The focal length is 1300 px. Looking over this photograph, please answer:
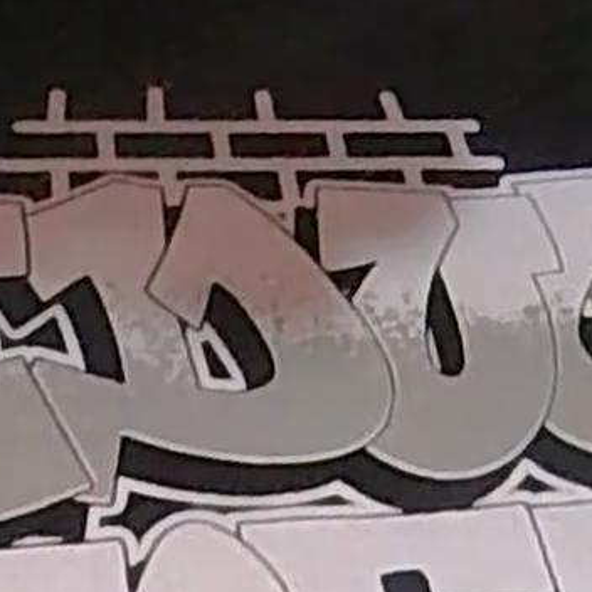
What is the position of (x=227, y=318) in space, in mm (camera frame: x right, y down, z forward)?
(-10, 3, 199)

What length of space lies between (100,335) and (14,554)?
0.123 ft

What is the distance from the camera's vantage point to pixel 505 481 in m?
0.185

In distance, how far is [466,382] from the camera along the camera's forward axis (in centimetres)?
19.6

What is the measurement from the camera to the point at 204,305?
7.87 inches

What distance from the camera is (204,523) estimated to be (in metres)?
0.175

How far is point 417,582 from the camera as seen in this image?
173 millimetres

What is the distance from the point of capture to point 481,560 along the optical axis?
0.176 m

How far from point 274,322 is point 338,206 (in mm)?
28

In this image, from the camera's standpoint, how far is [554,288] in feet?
0.691

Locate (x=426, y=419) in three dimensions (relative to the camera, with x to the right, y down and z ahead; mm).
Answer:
(19, 18, 191)

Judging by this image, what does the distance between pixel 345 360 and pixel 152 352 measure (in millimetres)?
29

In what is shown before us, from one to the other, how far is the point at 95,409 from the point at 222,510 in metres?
0.024

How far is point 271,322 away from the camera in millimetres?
199

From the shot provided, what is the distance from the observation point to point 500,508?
0.596ft

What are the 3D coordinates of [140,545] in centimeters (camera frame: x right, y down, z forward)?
(-2.0, 3.2, 17.1)

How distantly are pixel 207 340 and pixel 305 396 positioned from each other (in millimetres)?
17
